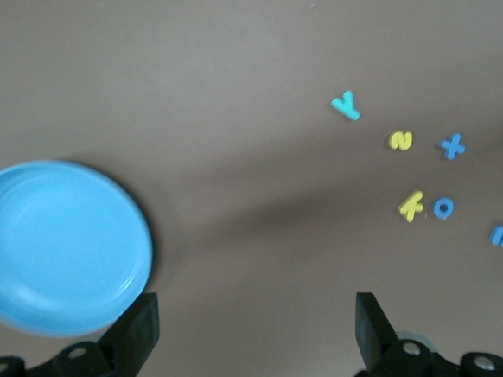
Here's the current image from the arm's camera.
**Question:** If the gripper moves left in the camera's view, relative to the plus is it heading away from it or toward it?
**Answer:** away from it

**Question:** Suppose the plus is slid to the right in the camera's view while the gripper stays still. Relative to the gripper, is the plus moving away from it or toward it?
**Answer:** away from it

